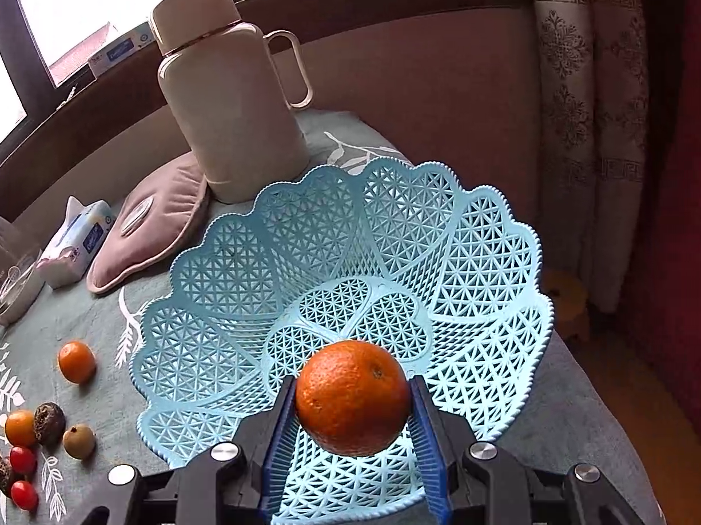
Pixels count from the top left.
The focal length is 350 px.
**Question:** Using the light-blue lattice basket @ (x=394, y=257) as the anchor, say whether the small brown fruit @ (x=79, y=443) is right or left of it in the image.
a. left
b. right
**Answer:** a. left

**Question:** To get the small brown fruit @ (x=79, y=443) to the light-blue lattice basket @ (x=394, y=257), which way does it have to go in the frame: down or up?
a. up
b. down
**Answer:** a. up

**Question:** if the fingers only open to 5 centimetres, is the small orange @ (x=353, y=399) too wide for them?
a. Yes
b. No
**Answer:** b. No

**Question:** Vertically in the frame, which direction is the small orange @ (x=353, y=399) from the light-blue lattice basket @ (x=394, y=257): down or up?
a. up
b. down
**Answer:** b. down

